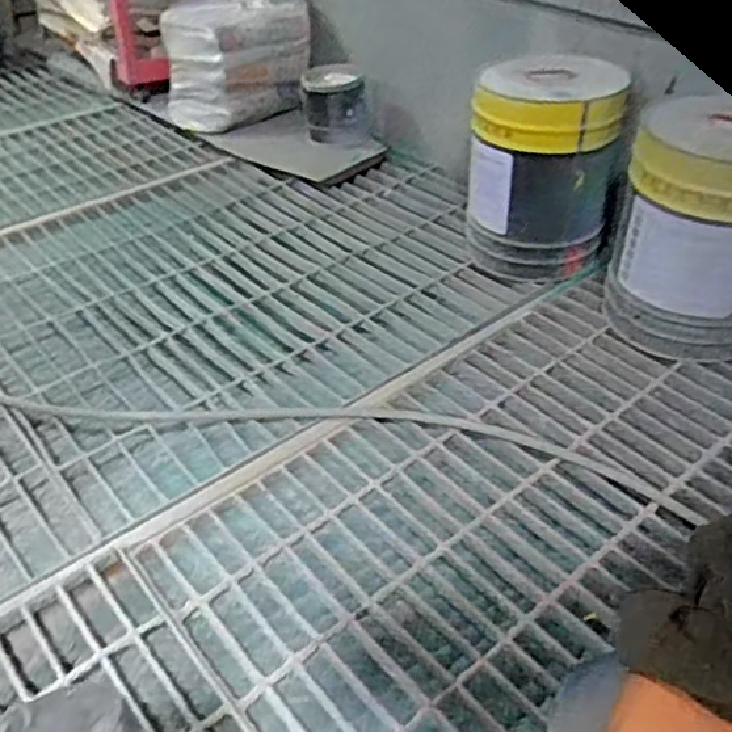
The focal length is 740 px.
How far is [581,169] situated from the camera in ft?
4.083

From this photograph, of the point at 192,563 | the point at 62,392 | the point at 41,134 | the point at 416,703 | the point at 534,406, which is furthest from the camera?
the point at 41,134

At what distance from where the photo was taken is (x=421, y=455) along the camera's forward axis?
3.474ft

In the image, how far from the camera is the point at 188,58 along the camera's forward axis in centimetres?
177.5

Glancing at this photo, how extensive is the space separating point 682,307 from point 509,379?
10.94 inches

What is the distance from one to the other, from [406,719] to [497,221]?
85.9 cm

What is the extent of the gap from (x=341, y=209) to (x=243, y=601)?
3.181 ft

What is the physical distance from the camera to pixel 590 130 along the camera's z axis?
3.872 ft

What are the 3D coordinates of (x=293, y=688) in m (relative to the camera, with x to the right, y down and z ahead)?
(-0.080, 0.355, 0.820)

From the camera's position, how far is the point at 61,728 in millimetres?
323

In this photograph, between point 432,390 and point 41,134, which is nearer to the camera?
point 432,390

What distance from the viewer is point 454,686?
31.40 inches

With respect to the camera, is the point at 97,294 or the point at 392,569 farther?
the point at 97,294

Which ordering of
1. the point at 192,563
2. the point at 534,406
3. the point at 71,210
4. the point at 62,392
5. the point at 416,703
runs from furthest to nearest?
the point at 71,210
the point at 62,392
the point at 534,406
the point at 192,563
the point at 416,703

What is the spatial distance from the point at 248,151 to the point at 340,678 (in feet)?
4.327

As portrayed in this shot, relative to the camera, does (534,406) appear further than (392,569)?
Yes

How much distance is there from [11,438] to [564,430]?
856 millimetres

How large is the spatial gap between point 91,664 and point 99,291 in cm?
76.5

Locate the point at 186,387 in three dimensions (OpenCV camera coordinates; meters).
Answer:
(-0.294, 0.036, 1.220)

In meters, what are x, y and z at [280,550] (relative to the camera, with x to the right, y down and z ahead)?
(-0.108, 0.231, 0.933)

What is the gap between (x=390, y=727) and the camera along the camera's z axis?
2.513 ft

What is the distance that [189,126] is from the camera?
186.2cm

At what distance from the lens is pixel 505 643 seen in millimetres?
835
